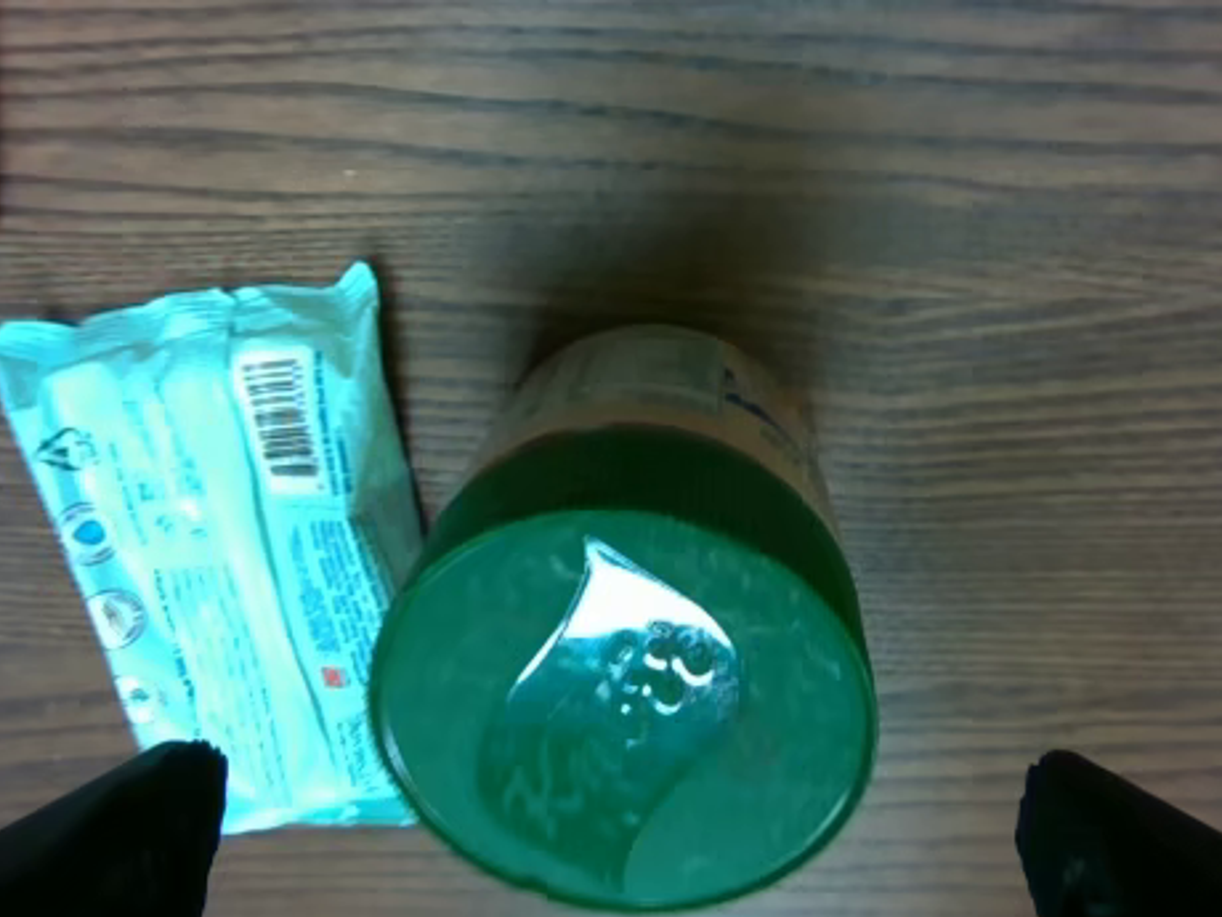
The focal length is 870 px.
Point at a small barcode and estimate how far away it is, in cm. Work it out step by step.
Pixel: (274, 384)
Edge pixels: (271, 359), (292, 477)
Apparent size = √((292 - 271)² + (477 - 359)²) = 120 px
Physical size ≈ 2.4 cm
Depth = focal length × physical size / apparent size = 870 × 2.4 / 120 = 17.4 cm
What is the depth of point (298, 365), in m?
0.168
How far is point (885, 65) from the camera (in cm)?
15.0
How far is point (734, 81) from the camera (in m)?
0.154
